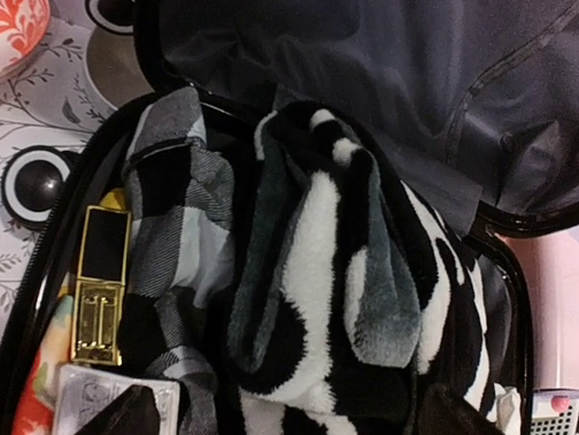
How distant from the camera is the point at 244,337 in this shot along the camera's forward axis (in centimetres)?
12.3

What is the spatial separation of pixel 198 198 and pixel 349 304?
7.4 cm

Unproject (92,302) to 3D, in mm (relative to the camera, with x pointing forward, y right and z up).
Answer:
(158, -88, -38)

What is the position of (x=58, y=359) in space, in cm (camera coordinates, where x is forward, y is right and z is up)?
(14.3, -10.0, -6.2)

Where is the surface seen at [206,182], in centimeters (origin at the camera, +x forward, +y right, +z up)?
(15.9, -3.4, 1.4)

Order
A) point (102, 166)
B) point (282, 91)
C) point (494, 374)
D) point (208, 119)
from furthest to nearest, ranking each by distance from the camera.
point (494, 374) → point (282, 91) → point (208, 119) → point (102, 166)

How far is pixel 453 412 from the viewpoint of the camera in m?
0.076

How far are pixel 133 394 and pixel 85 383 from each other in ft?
0.218

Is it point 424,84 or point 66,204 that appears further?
point 424,84

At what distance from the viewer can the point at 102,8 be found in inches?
9.13

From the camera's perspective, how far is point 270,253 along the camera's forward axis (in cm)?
14.3

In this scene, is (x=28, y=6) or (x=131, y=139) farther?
(x=28, y=6)

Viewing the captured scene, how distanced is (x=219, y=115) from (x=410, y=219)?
12.7 centimetres

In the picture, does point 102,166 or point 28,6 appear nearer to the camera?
point 102,166

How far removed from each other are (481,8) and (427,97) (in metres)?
0.091

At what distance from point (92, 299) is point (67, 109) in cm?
20.3

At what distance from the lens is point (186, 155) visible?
0.525ft

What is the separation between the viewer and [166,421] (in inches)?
5.41

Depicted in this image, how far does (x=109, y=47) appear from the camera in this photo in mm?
258

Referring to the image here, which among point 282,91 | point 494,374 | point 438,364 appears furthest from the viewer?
point 494,374

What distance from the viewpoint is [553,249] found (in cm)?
37.4

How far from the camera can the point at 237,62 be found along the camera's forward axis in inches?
10.05

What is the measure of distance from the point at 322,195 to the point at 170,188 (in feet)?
0.228
